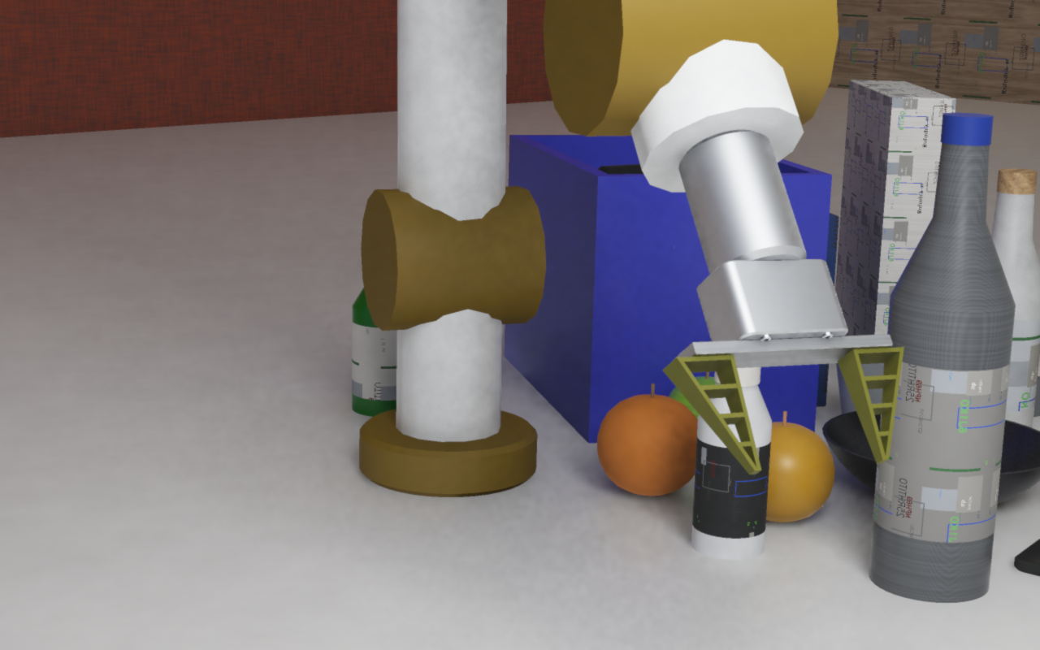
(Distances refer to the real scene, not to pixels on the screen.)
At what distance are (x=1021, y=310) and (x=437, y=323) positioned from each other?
0.472 m

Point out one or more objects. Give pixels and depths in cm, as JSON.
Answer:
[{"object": "bottle", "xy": [729, 485], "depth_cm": 108.3}]

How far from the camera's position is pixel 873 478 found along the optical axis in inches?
46.85

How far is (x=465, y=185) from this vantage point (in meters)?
1.183

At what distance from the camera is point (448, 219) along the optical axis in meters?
1.184

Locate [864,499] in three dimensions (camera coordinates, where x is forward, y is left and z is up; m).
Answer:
(1.225, -0.257, -0.130)

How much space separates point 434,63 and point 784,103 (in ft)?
1.461

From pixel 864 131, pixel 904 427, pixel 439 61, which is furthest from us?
pixel 864 131

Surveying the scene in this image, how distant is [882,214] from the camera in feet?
4.756

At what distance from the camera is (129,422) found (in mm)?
1371

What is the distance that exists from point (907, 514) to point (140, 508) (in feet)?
1.736

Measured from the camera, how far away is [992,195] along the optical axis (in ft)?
9.436

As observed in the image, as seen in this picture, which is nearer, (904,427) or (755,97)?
(755,97)

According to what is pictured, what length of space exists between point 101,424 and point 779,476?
575 mm

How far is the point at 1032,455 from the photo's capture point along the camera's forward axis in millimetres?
1250

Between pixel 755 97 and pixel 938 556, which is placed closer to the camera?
pixel 755 97

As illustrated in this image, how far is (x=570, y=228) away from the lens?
54.36 inches

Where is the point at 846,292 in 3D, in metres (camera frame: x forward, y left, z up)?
(1.608, -0.319, 0.031)
